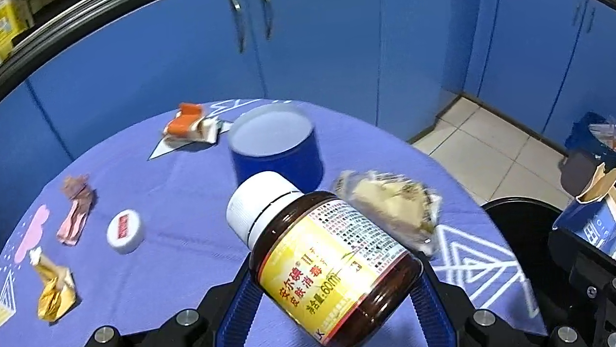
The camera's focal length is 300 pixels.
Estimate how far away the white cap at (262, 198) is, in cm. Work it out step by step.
Real size: about 2.7 cm
Edges: (233, 230), (282, 177)
Size in the image = sqrt((282 - 233)^2 + (230 - 177)^2) = 72 px
Depth = focal length * real size / size in the image = 300 * 2.7 / 72 = 11.2 cm
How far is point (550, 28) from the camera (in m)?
0.839
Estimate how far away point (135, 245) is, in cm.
21.3
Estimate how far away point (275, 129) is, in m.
0.230
